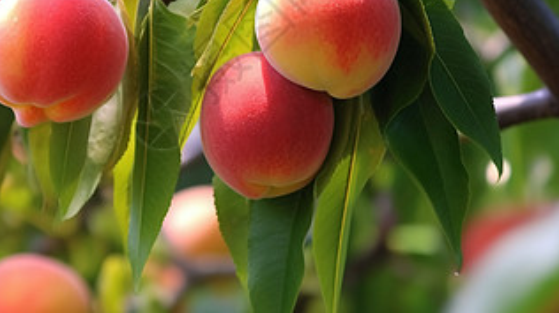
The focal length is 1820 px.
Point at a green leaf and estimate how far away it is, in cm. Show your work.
Pixel: (156, 126)
Endpoints: (135, 278), (170, 13)
Size in the image = sqrt((170 - 135)**2 + (278 - 13)**2) = 267 px
Physical size ~ 12.7 cm
Distance = focal length * physical size / size in the image = 1820 * 12.7 / 267 = 86.6 cm
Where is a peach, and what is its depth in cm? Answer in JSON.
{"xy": [52, 52], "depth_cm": 82.7}
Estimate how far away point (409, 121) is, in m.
0.846
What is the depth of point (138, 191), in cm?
86.3
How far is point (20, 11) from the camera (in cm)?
82.9
